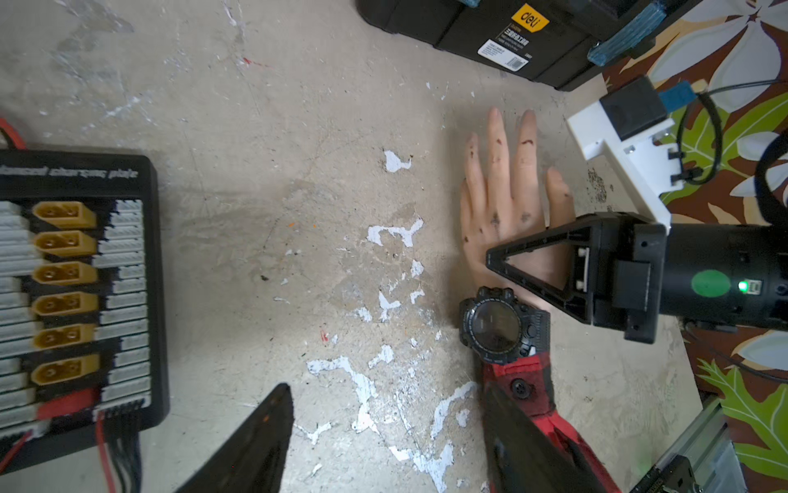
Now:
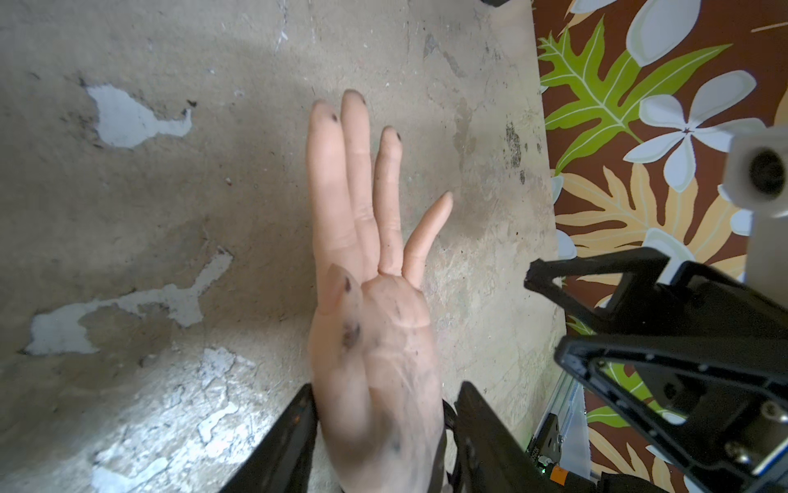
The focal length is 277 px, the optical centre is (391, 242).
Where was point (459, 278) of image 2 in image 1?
hidden
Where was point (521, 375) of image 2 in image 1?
[629, 388]
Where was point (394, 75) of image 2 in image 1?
hidden
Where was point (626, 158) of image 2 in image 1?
[733, 193]
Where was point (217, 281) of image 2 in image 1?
[418, 230]
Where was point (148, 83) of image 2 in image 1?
[400, 148]
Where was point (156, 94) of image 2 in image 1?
[402, 152]
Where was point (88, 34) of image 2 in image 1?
[385, 133]
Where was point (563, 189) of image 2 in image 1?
hidden
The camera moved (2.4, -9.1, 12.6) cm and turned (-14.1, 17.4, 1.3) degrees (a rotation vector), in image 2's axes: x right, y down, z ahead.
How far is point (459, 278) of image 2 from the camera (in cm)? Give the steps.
Match in image 1: hidden, so can't triangulate
Depth ≈ 26.6 cm
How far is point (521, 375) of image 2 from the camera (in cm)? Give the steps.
Match in image 1: (629, 388)
Lens distortion: small, but non-square pixels can throw off triangulation
Depth ≈ 36.4 cm
